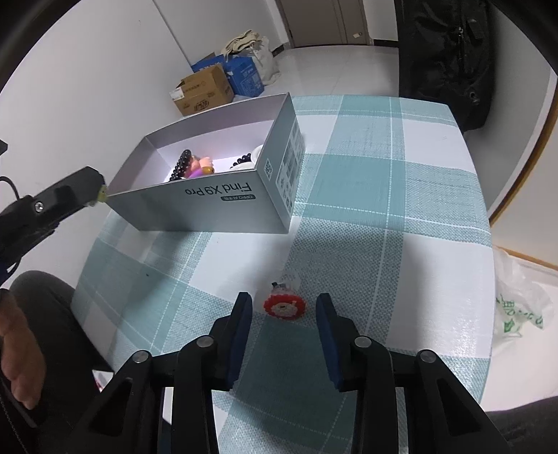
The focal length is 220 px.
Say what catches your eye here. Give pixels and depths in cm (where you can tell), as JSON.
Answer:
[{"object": "box", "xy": [207, 204], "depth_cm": 14.3}, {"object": "red round charm", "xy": [284, 306], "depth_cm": 11.6}, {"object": "white plastic bag", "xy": [520, 309]}]

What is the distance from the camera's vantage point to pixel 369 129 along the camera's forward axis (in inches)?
7.71

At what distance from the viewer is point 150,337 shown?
0.466 ft

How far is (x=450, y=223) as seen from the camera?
121 millimetres

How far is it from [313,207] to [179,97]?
3.642ft

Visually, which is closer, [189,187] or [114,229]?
[189,187]

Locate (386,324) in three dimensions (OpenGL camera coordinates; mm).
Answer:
(60, -54, -105)

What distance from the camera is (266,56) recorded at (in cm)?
117.6

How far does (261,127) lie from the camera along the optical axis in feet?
0.62

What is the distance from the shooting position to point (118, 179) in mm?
188

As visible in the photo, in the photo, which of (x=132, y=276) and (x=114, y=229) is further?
(x=114, y=229)

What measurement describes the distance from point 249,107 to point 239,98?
1.09m

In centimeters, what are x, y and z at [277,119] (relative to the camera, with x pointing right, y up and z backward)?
(-0.2, 7.0, -13.3)

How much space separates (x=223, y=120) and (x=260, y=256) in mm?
133

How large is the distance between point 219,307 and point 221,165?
148mm

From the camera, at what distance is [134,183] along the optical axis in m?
0.21

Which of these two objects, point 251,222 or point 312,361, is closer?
point 312,361

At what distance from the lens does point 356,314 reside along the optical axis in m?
0.11
